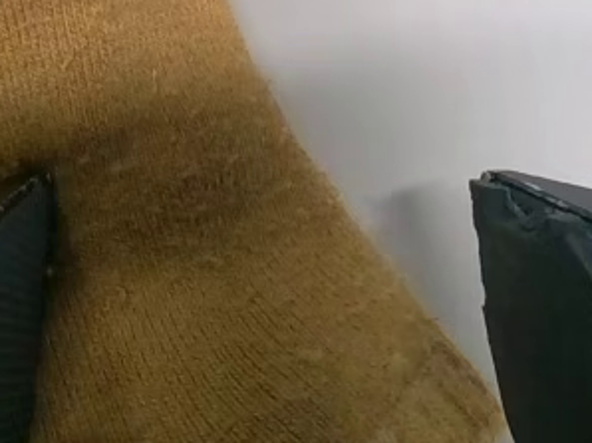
Estimate the camera's range to the point at (120, 257). Measure in cm.
approximately 9.7 cm

Estimate the camera's range to the point at (445, 179). Measure in cm.
approximately 12.8 cm

Estimate the camera's range to the point at (322, 66). Measure in cm.
approximately 12.6 cm

